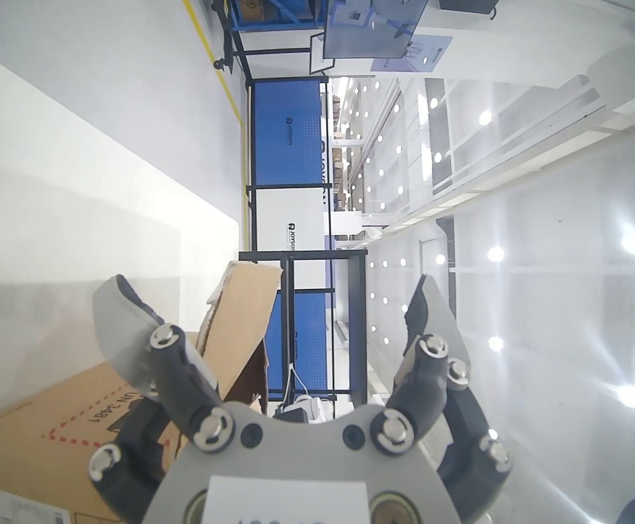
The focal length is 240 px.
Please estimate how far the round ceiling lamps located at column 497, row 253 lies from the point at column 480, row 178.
1.35 metres
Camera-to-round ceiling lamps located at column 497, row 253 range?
4.29 metres
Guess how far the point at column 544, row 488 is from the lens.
3.26 metres
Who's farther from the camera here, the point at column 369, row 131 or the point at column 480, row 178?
the point at column 369, row 131
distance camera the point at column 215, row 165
2.19 metres
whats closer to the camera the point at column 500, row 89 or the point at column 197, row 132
the point at column 197, row 132
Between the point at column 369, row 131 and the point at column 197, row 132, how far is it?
4.18 metres
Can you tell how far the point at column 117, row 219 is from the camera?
0.27 metres
